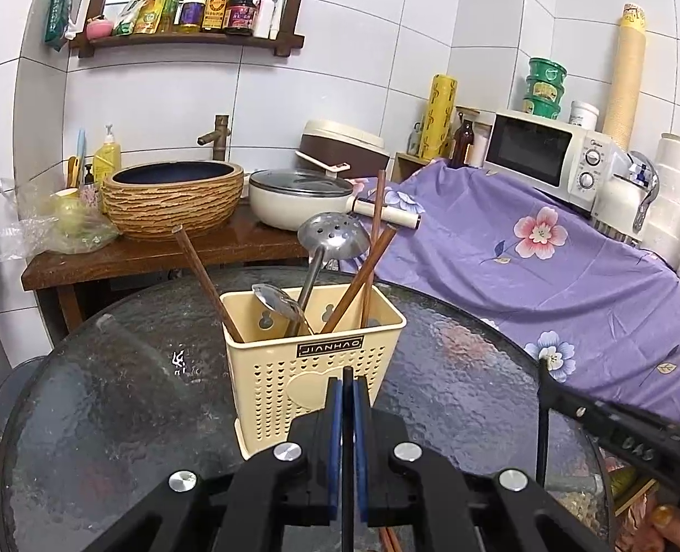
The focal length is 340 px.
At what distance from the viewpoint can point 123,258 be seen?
0.633 m

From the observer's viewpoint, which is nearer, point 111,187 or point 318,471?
point 318,471

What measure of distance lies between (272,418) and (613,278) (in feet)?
2.709

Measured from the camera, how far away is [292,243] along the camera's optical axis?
0.823m

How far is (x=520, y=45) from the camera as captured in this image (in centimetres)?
95.5

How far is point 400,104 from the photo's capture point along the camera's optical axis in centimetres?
129.1

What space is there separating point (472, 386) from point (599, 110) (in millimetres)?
1268

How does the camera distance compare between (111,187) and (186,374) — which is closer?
(186,374)

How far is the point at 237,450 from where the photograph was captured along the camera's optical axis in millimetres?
303

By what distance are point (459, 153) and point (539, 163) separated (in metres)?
0.304

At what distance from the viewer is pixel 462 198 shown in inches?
41.79

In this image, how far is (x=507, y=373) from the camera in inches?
18.72

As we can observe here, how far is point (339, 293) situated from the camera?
32.0cm

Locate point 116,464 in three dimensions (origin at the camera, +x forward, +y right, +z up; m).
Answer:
(0.247, -0.228, -0.184)

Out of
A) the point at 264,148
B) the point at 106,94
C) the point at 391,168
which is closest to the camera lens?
the point at 106,94

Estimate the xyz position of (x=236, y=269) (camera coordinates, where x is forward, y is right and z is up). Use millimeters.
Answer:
(659, -206, 15)

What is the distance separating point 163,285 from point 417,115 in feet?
4.111

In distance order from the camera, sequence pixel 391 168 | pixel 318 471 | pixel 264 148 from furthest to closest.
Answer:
pixel 391 168
pixel 264 148
pixel 318 471

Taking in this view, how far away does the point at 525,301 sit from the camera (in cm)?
75.2

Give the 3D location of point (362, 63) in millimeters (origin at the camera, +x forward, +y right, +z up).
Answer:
(1133, 80, 829)

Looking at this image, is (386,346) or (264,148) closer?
(386,346)

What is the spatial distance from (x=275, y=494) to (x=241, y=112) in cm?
118.9

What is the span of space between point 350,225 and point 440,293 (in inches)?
23.74
